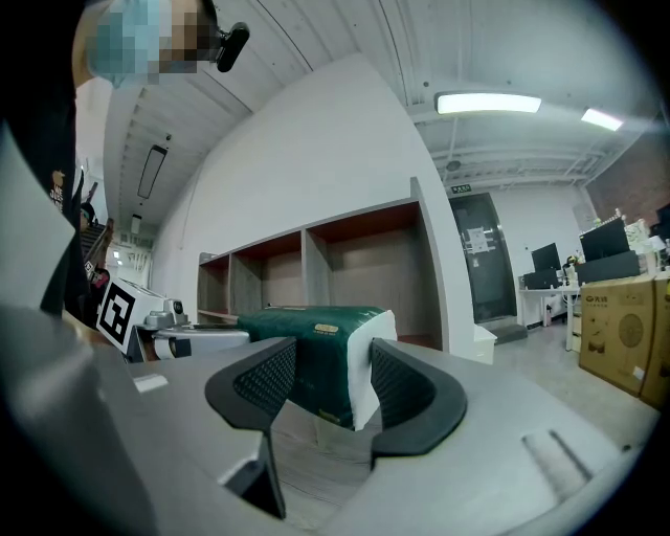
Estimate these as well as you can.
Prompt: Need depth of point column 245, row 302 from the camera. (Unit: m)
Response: Its depth is about 0.491 meters.

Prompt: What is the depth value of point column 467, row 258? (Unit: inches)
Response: Estimated at 85.7 inches.

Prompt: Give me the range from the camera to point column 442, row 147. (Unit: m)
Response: Maybe 1.615 meters.

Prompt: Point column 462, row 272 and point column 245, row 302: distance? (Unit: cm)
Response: approx 63.7 centimeters

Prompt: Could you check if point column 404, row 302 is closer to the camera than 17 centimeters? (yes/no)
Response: No

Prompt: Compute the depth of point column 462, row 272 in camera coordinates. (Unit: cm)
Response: I'd estimate 30.7 centimeters.

